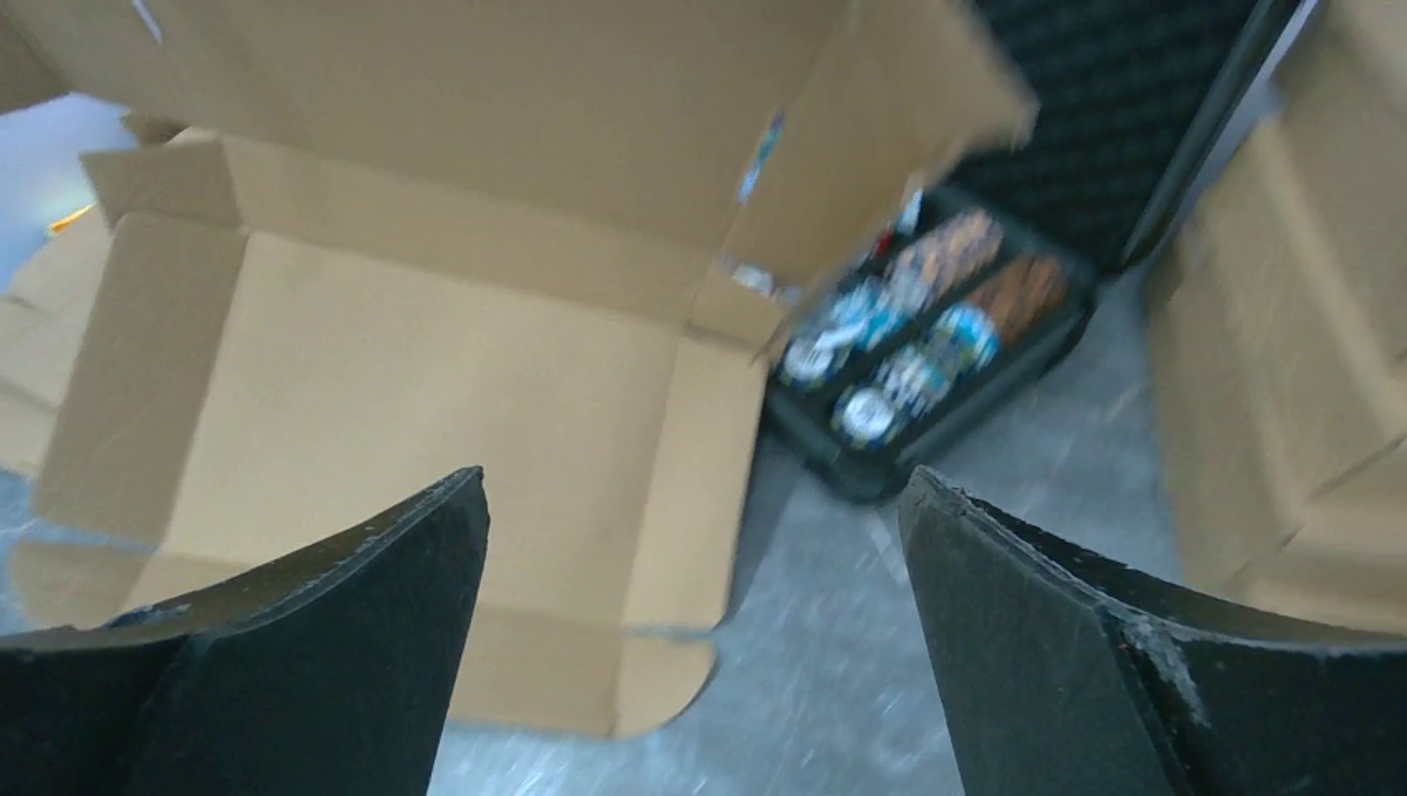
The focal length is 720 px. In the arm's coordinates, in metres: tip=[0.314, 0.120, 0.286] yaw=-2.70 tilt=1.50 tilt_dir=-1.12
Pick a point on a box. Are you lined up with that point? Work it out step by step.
Box: at (417, 294)
Spot straight below the gripper: (755, 735)
Gap right in the picture ~ -0.180 m
Gap up in the picture ~ 0.214 m
Picture right, in the arm's axes = (cos(yaw), sin(yaw)) = (cos(-2.70), sin(-2.70)) = (-0.904, -0.427)
Picture up, in the arm's axes = (-sin(yaw), cos(yaw)) = (0.427, -0.904)
Move = gap right * picture right + gap up * picture up = -0.180 * (-0.904, -0.427) + 0.214 * (0.427, -0.904) = (0.254, -0.117) m
Goal = tip + move = (0.314, 0.120) + (0.254, -0.117) = (0.568, 0.003) m
Length of the move = sqrt(0.254**2 + (-0.117)**2) = 0.280 m
Lined up (within 0.02 m)? 0.280 >= 0.02, so no
